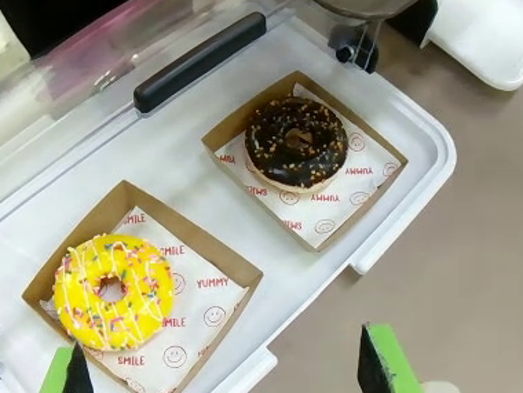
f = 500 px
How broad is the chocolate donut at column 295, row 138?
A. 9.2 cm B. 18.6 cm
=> A. 9.2 cm
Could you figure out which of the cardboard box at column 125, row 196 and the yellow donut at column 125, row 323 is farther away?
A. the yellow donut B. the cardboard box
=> B. the cardboard box
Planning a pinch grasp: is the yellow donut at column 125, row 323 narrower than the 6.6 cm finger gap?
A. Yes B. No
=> B. No
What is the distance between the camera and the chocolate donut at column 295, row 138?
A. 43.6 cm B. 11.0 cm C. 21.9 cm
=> A. 43.6 cm
